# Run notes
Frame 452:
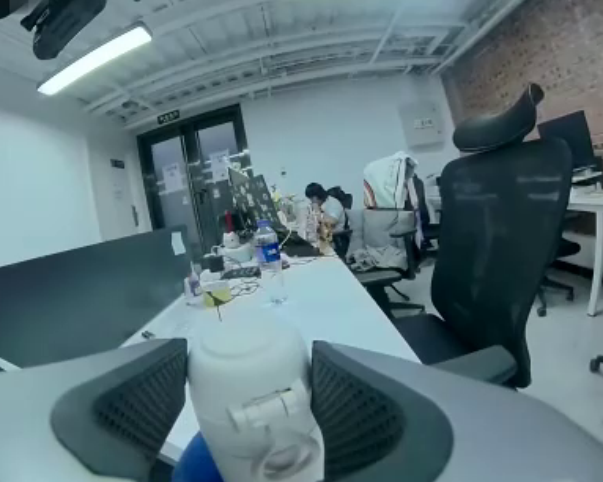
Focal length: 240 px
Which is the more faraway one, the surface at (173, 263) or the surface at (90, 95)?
My answer is the surface at (90, 95).
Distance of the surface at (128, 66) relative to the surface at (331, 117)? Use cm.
Somewhere around 260cm.
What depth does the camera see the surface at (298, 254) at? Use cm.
The depth is 111cm.
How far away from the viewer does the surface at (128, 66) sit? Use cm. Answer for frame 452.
The camera is 173cm from the surface at (128, 66).
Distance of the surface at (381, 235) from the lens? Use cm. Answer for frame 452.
Maybe 172cm.
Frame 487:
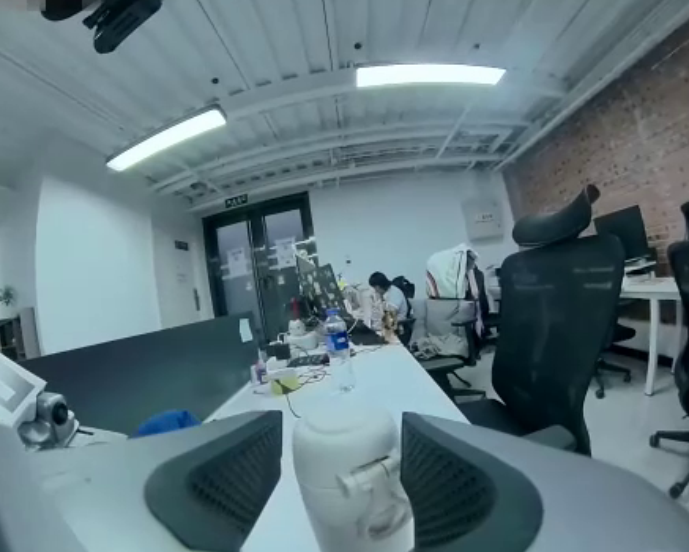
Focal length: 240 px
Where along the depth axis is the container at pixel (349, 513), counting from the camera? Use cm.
8cm or so.
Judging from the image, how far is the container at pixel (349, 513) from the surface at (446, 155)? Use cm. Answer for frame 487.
Roughly 367cm.
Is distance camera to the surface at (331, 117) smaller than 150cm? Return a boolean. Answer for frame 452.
False
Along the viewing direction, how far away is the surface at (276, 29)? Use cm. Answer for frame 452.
The camera is 194cm from the surface at (276, 29).
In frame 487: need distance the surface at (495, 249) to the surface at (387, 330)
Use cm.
About 290cm apart.
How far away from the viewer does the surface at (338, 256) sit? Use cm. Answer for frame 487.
It's roughly 341cm from the lens.
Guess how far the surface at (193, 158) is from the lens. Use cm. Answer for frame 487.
239cm from the camera.
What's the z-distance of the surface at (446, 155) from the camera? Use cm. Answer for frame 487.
298cm or so.
